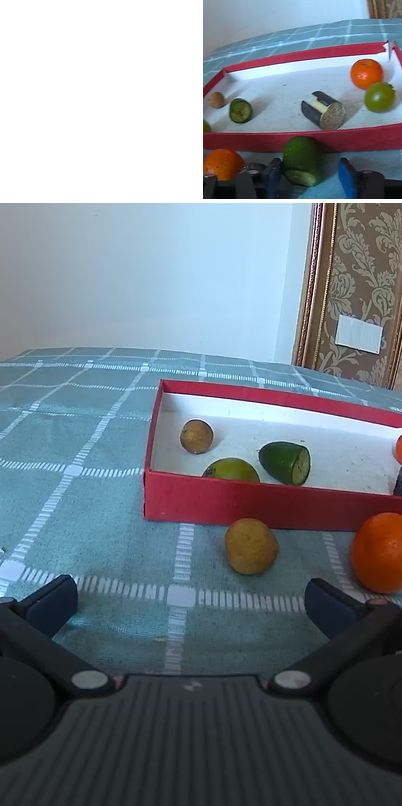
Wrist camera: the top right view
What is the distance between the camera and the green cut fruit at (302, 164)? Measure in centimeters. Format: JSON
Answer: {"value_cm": 14.5}
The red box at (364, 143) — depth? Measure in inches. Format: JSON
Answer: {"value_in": 6.4}
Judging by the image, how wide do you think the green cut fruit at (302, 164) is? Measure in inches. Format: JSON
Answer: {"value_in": 1.2}
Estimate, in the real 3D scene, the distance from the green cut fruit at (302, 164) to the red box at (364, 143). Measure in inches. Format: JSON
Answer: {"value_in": 2.2}
